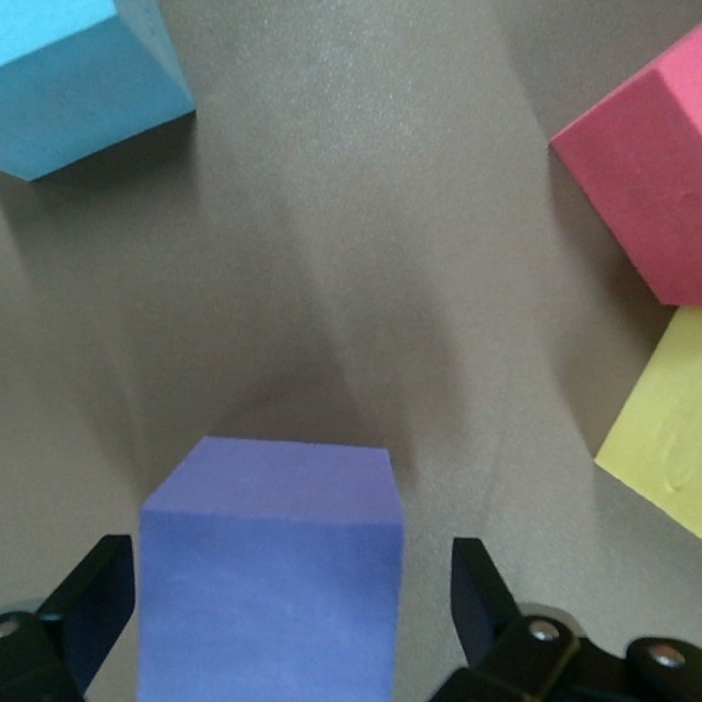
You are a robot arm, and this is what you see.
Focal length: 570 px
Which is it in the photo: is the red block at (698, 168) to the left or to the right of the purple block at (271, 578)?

Right

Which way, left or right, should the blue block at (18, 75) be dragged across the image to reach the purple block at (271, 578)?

Right

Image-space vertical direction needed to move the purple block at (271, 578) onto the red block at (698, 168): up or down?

Up

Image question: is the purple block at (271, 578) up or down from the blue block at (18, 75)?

Down

